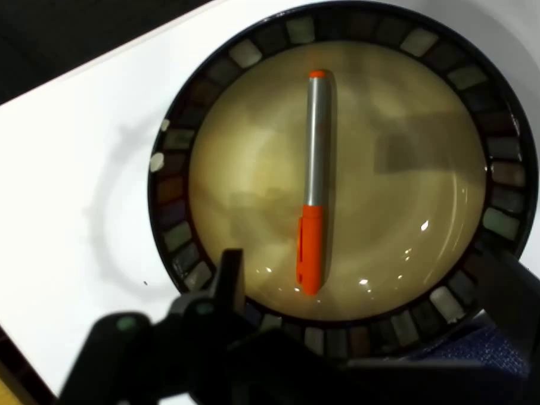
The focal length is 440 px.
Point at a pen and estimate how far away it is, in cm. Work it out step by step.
Pixel: (313, 172)
Opposite edges: (308, 294), (320, 70)
Size in pixels = sqrt((320 - 308)**2 + (294 - 70)**2) = 224 px
Physical size ~ 13.9 cm
Depth = focal length * physical size / size in pixels = 440 * 13.9 / 224 = 27.3 cm
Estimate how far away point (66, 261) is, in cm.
31.8
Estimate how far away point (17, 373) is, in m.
0.36
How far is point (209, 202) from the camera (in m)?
0.27
